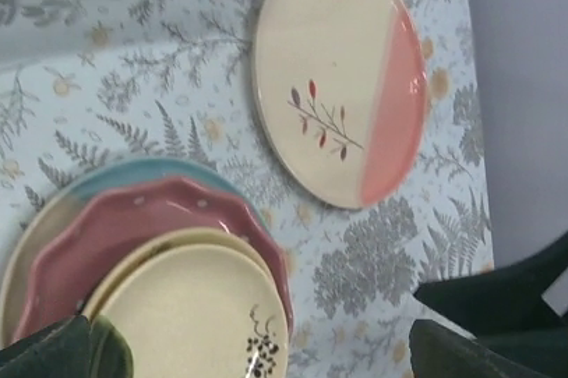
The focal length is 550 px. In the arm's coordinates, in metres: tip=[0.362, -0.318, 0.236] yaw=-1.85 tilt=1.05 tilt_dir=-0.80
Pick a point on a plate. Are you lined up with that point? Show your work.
Plate: at (198, 318)
Going straight down, the gripper lands at: (26, 292)
Gap right in the picture ≈ 0.097 m
Gap up in the picture ≈ -0.019 m
Picture right, in the arm's axes = (cos(yaw), sin(yaw)) = (cos(-1.85), sin(-1.85)) = (-0.276, -0.961)
Picture up, in the arm's axes = (-sin(yaw), cos(yaw)) = (0.961, -0.276)
Move = gap right × picture right + gap up × picture up = 0.097 × (-0.276, -0.961) + (-0.019) × (0.961, -0.276) = (-0.045, -0.088) m
New position = tip + move = (0.362, -0.318) + (-0.045, -0.088) = (0.317, -0.406) m
Length of the move = √((-0.045)² + (-0.088)²) = 0.099 m
Lined up (within 0.02 m)? 0.099 ≥ 0.02, so no
